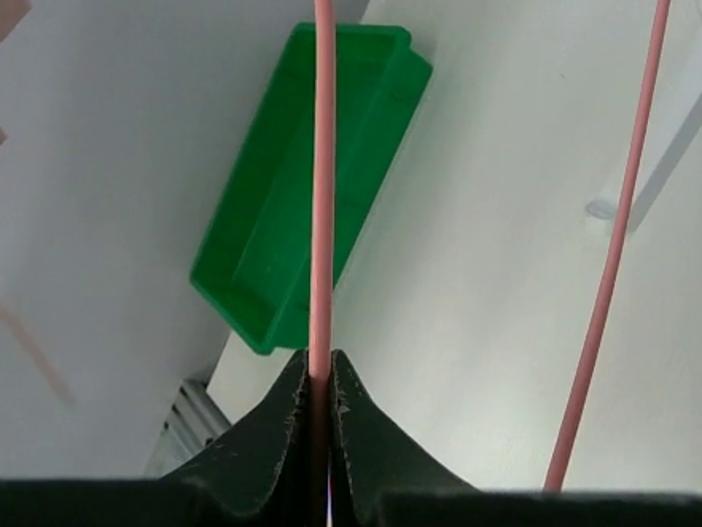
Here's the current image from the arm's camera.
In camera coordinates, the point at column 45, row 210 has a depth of 73.8 cm.
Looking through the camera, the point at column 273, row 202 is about 84.8 cm away.
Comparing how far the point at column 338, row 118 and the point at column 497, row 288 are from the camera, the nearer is the point at column 497, row 288.
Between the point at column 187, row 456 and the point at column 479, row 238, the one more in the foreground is the point at column 479, row 238.
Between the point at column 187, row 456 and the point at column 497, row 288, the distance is 51.8 cm.
